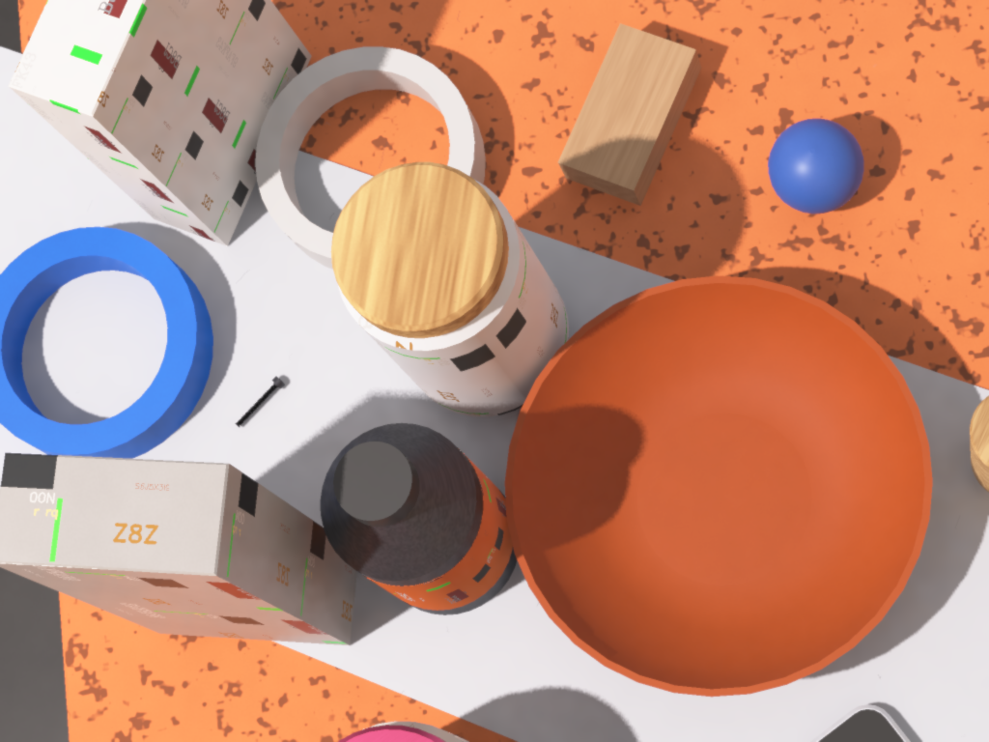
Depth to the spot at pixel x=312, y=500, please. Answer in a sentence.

Its depth is about 1.041 m.

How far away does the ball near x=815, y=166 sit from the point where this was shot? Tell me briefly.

Somewhere near 0.994 m.

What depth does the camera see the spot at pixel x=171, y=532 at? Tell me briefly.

Maybe 0.851 m.

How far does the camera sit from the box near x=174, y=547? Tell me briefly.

0.849 m or so.

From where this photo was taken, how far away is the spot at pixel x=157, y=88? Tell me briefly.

About 0.957 m from the camera.

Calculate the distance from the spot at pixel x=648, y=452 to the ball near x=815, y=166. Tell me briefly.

Around 0.137 m.

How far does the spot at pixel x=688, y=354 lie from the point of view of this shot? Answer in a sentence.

I'd say 1.010 m.

